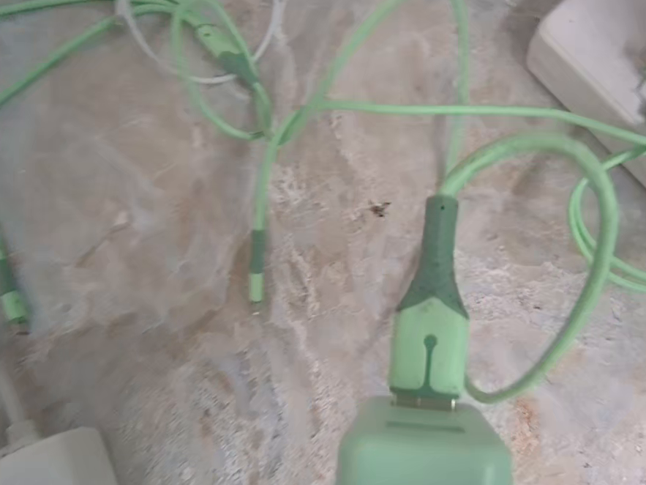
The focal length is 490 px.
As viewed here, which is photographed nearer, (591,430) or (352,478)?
(352,478)

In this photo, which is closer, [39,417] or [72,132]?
[39,417]

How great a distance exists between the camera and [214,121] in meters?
0.269

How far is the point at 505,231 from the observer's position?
23.1 centimetres

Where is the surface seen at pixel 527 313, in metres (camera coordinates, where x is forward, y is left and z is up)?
(0.220, -0.098, -0.032)

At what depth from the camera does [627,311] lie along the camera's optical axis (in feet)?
0.699

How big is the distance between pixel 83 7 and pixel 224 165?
0.381 ft

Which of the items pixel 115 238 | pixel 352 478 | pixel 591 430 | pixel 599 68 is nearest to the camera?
pixel 352 478

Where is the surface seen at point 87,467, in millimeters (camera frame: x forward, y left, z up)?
(220, 97, -89)

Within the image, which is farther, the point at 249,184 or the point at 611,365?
the point at 249,184

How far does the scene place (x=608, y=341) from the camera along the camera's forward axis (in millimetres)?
211

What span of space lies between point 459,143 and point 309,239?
8.8 centimetres

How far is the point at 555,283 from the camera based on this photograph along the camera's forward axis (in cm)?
22.1

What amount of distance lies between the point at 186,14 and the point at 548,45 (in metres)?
0.188

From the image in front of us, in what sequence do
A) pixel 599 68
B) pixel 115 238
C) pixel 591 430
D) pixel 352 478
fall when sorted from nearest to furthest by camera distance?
pixel 352 478 → pixel 591 430 → pixel 599 68 → pixel 115 238

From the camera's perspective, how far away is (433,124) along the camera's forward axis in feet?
0.823

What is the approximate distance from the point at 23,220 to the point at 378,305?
0.586ft

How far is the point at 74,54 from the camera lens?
291 millimetres

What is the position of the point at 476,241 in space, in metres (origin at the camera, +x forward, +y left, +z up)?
(0.232, -0.076, 0.000)

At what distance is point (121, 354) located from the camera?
24.6 centimetres

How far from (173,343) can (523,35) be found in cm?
23.0

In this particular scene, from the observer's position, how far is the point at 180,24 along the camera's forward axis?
287mm

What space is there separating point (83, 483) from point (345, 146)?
18.0 centimetres
